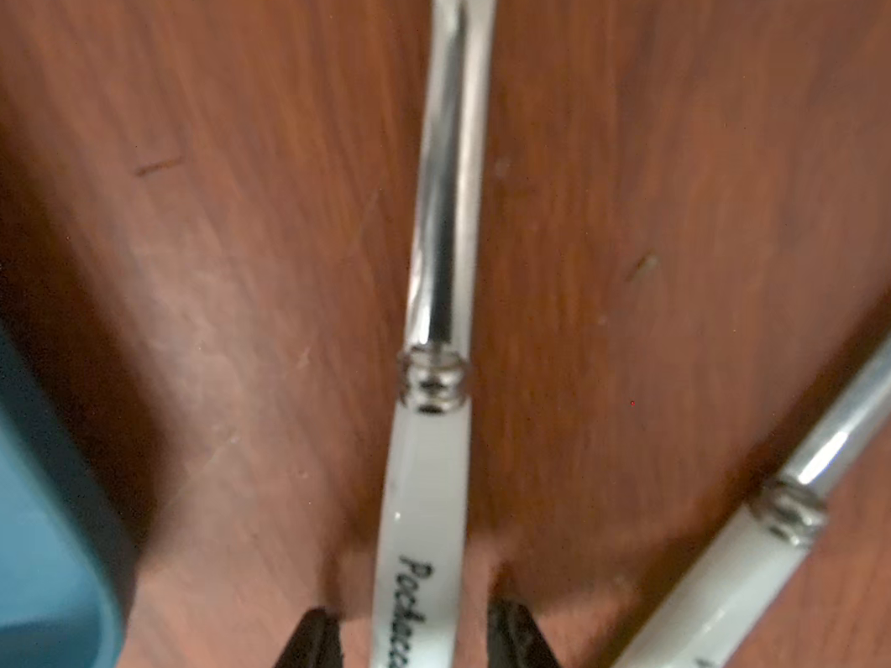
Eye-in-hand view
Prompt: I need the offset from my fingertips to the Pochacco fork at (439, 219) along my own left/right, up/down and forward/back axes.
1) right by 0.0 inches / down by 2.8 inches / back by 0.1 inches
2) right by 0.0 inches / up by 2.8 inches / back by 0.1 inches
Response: 2)

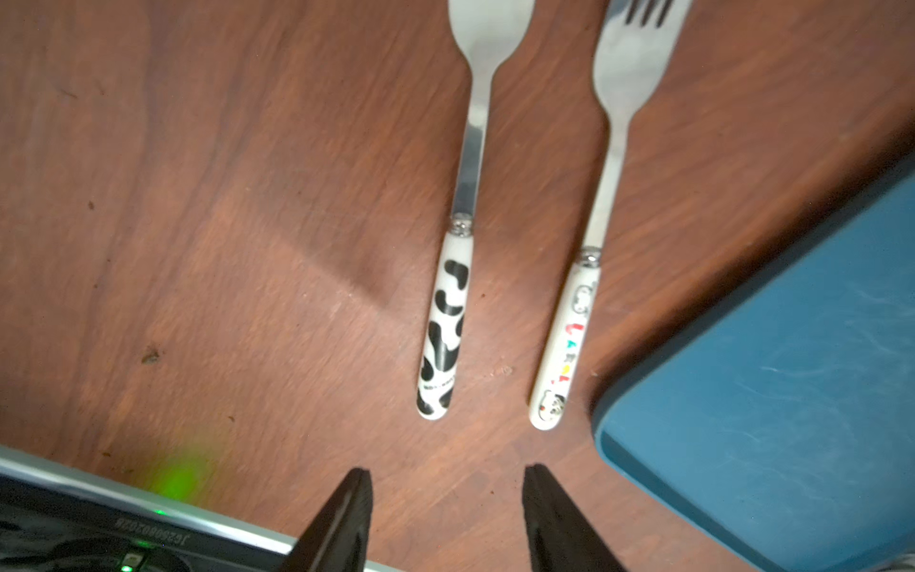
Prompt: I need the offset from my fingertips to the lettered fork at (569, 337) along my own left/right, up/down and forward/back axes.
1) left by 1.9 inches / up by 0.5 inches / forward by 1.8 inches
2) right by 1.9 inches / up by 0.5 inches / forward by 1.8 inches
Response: 2)

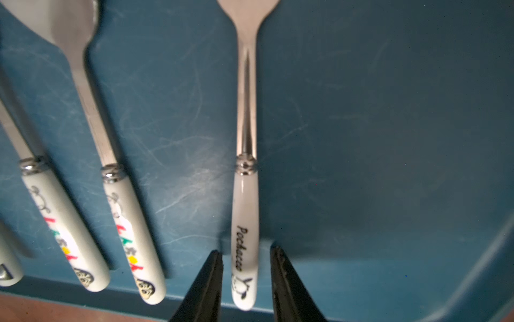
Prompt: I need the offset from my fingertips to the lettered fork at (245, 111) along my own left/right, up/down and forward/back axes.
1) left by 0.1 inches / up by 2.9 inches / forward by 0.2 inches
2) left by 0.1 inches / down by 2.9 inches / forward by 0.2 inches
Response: 1)

